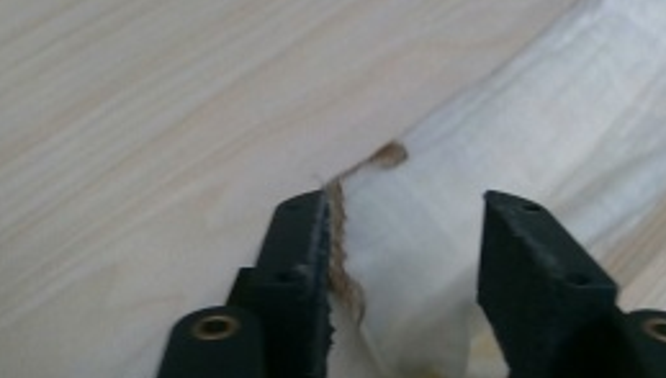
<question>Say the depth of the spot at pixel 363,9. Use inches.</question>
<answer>8.4</answer>
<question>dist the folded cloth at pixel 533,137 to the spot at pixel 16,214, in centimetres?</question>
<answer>16.6</answer>
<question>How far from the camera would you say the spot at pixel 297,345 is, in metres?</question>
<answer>0.075</answer>
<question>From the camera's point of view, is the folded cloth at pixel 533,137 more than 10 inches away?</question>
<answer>No</answer>
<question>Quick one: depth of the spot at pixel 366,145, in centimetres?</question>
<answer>18.2</answer>
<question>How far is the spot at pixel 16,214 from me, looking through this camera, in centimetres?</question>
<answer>18.4</answer>
